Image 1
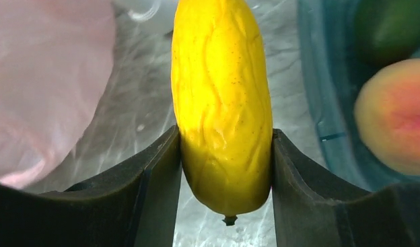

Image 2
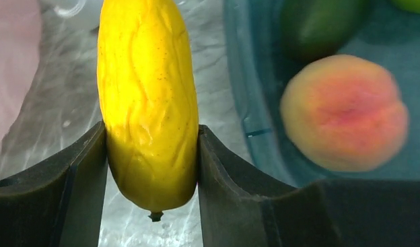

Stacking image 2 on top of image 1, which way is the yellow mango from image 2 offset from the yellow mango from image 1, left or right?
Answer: left
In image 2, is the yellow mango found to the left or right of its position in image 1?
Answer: left
